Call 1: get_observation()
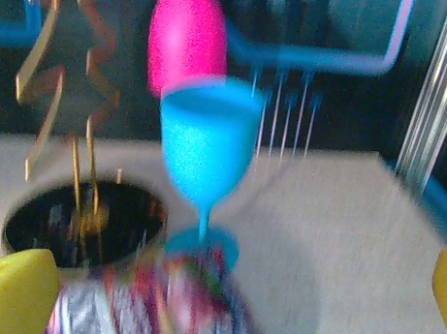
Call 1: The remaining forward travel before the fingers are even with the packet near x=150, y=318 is 4 inches.
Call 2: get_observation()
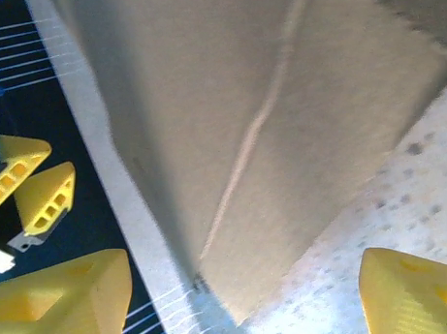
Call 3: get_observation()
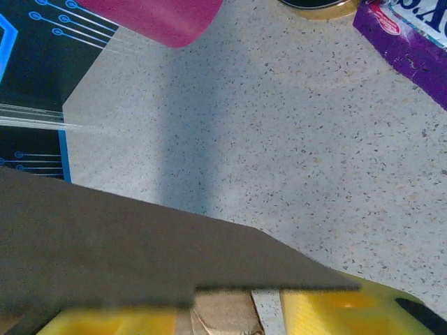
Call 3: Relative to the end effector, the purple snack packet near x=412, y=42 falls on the right.
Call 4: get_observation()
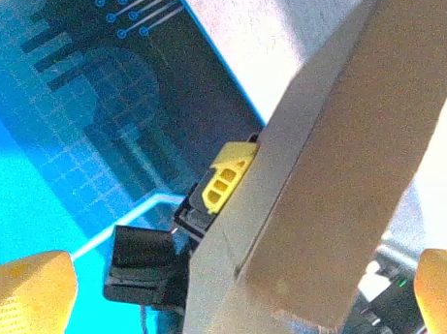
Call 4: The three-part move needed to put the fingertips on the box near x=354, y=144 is 2 inches right, 0 inches up and 2 inches forward.
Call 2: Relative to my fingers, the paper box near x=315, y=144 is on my right.
